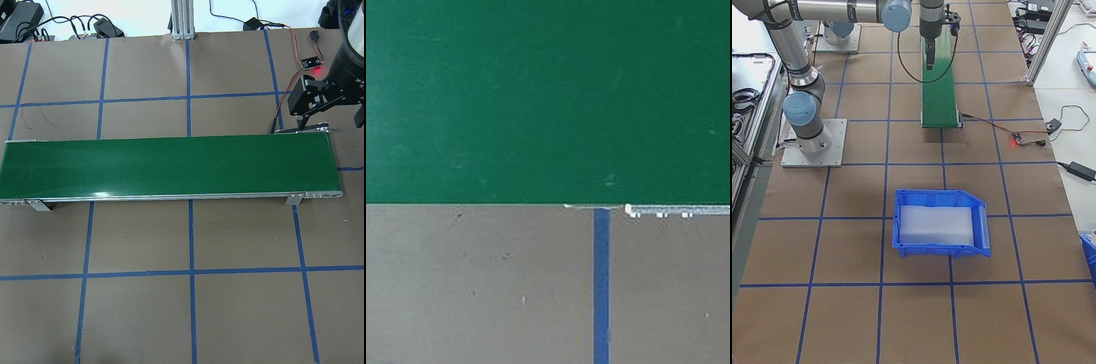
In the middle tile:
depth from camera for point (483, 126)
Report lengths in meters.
0.377 meters.
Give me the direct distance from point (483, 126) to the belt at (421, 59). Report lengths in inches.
1.9 inches.
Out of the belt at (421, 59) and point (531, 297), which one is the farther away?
Point (531, 297).
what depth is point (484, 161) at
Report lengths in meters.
0.381 meters.
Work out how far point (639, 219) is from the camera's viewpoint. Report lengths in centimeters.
45.3 centimeters.
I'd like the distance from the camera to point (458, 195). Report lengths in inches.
15.2 inches.
